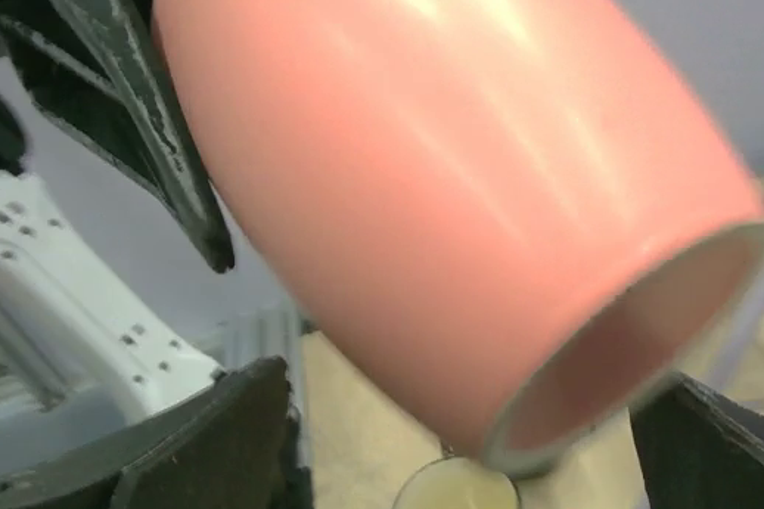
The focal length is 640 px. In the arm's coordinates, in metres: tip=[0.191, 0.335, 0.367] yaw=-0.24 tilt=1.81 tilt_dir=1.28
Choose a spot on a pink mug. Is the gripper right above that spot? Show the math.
Pink mug: at (488, 191)
Going straight down, the gripper lands at: (452, 405)
Error right in the picture ≈ 0.019 m
Error up in the picture ≈ -0.033 m (as if seen from straight overhead; perspective puts the point's pixel above the landing spot)
Picture right, in the arm's axes = (cos(yaw), sin(yaw)) = (cos(-0.24), sin(-0.24)) = (0.971, -0.238)
Picture up, in the arm's axes = (-sin(yaw), cos(yaw)) = (0.238, 0.971)
Move = error right × picture right + error up × picture up = 0.019 × (0.971, -0.238) + (-0.033) × (0.238, 0.971) = (0.011, -0.037) m
New position = tip + move = (0.191, 0.335) + (0.011, -0.037) = (0.202, 0.298) m
Distance to move = √(0.011² + (-0.037)²) = 0.039 m
Lined up (within 0.02 m)? 0.039 ≥ 0.02, so no
